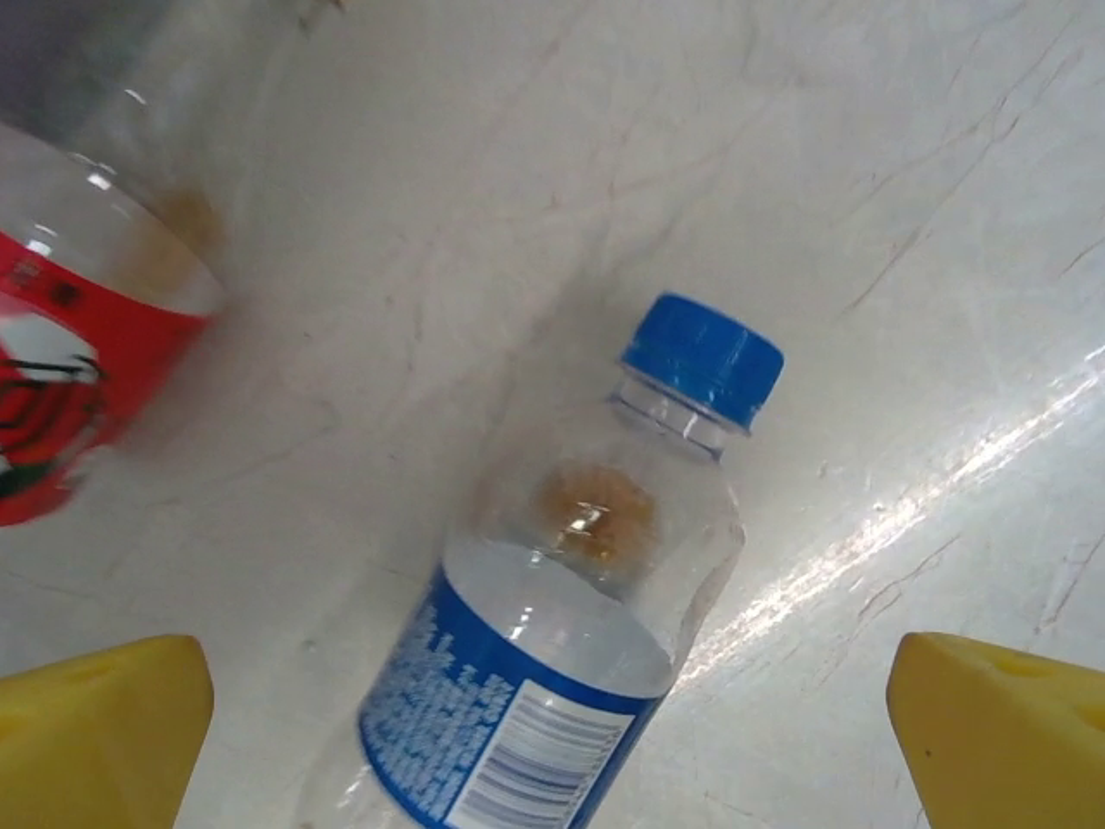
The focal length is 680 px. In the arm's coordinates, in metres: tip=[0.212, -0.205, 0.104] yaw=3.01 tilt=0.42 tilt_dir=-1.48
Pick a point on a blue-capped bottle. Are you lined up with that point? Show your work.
Blue-capped bottle: at (570, 605)
Where the gripper would land: (565, 592)
Error right in the picture ≈ 0.001 m
Error up in the picture ≈ -0.003 m
Picture right, in the arm's axes = (cos(yaw), sin(yaw)) = (cos(3.01), sin(3.01)) = (-0.991, 0.131)
Picture up, in the arm's axes = (-sin(yaw), cos(yaw)) = (-0.131, -0.991)
Move = error right * picture right + error up * picture up = 0.001 * (-0.991, 0.131) + (-0.003) * (-0.131, -0.991) = (-0.001, 0.003) m
New position = tip + move = (0.212, -0.205) + (-0.001, 0.003) = (0.211, -0.202) m
Distance to move = sqrt((-0.001)^2 + 0.003^2) = 0.003 m
Lined up (within 0.02 m)? 0.003 < 0.02, so yes
